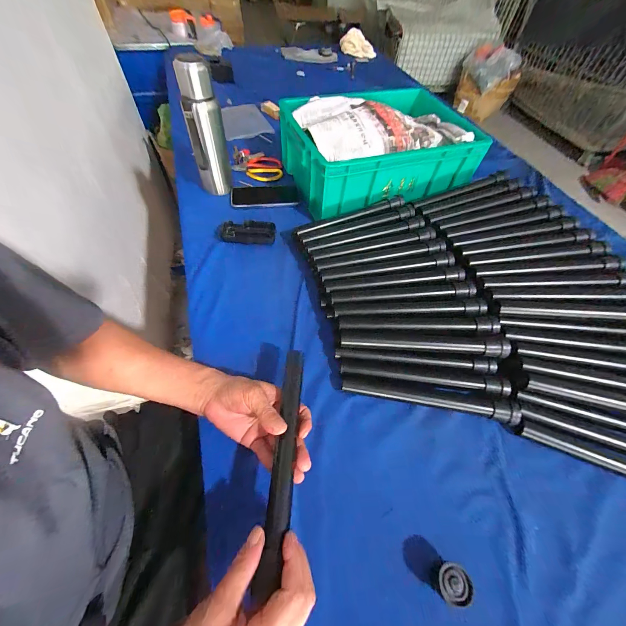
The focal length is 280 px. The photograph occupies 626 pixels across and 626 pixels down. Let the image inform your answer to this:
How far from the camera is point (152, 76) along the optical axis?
124.5 centimetres

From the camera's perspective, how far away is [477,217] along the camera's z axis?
57.1cm

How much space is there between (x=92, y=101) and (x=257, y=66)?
62.2 centimetres

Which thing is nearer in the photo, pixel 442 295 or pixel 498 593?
pixel 498 593

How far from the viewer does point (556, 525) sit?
13.36 inches

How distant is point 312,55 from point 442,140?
964 mm

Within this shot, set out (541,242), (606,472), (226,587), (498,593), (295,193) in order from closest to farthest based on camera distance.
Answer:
1. (226,587)
2. (498,593)
3. (606,472)
4. (541,242)
5. (295,193)

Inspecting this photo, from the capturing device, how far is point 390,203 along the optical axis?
0.600m

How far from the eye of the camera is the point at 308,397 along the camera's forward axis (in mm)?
408

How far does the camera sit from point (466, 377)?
0.424 m

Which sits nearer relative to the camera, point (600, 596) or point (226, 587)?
point (226, 587)

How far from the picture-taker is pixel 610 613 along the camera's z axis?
0.955 ft

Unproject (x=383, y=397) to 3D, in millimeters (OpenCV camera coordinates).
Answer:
(105, 125, 412)

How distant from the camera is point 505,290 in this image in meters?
0.472

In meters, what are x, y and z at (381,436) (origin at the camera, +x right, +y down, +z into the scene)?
(0.096, 0.172, 0.391)

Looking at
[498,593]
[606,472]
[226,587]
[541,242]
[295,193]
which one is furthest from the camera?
[295,193]

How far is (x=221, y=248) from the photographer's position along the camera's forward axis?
0.576 m

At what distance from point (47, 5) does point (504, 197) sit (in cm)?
123.8

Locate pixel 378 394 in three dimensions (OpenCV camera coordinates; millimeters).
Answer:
(96, 120, 409)

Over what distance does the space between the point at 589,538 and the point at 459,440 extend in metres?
0.163

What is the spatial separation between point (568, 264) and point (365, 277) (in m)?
0.350

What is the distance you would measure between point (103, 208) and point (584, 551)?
4.569 feet

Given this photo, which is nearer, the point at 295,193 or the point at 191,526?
the point at 191,526
